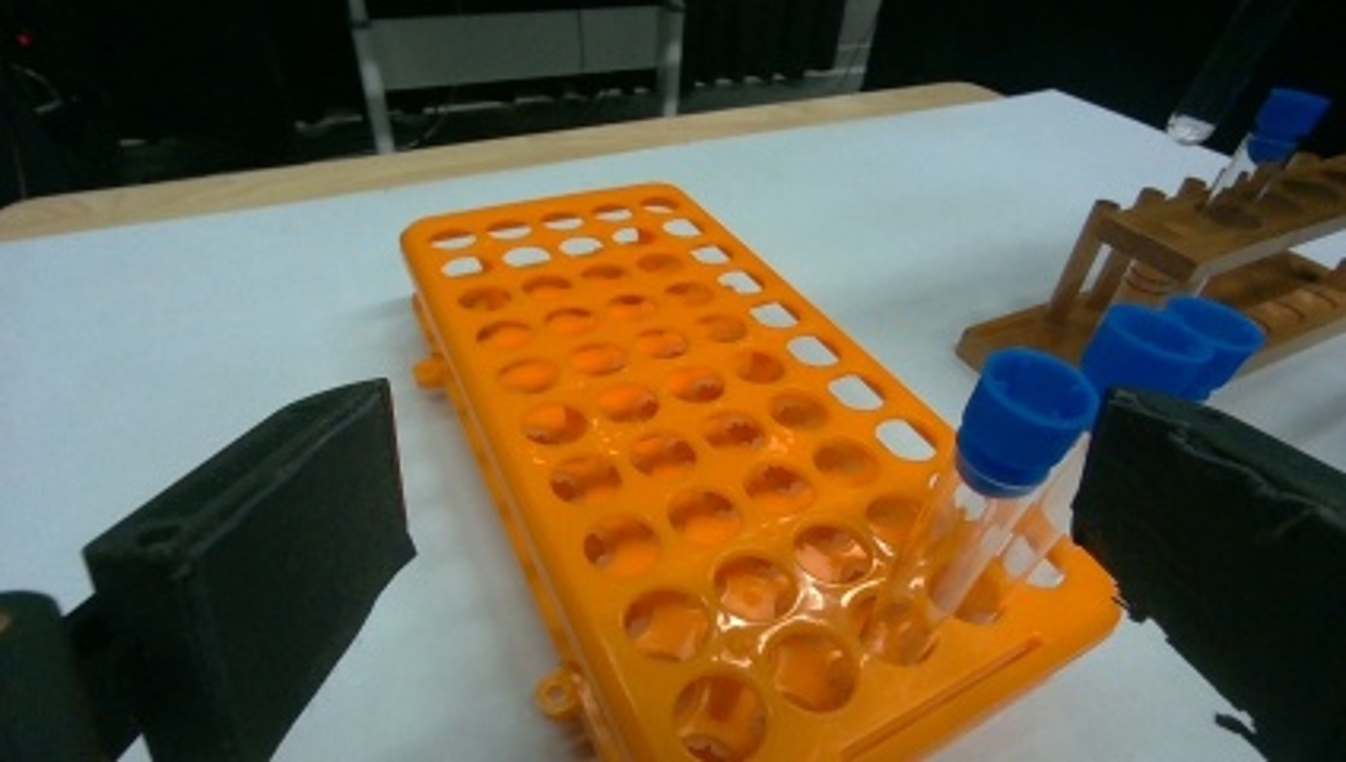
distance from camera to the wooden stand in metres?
~0.224 m
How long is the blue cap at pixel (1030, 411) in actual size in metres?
~0.022 m
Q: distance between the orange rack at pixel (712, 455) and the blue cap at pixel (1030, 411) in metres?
~0.098 m
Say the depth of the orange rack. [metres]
~0.187 m
